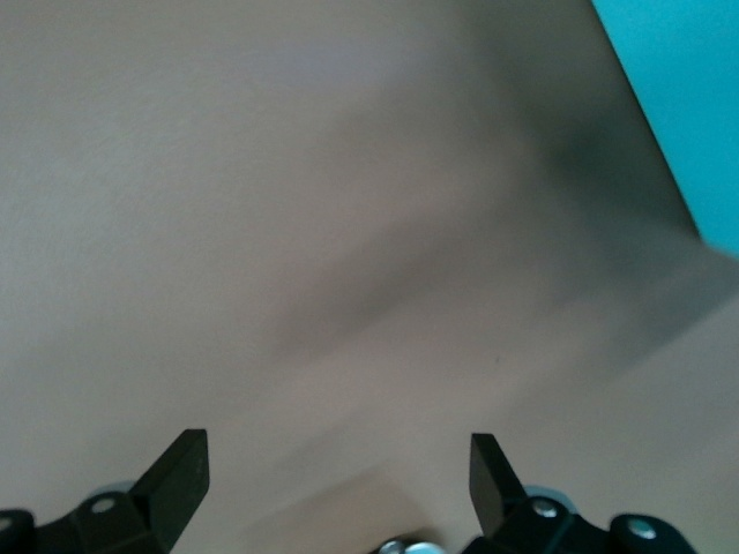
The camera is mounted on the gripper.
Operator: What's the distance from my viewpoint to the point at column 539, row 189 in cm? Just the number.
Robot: 22.5
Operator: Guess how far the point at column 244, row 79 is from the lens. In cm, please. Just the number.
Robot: 19.3
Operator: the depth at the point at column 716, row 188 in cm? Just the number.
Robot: 21.1
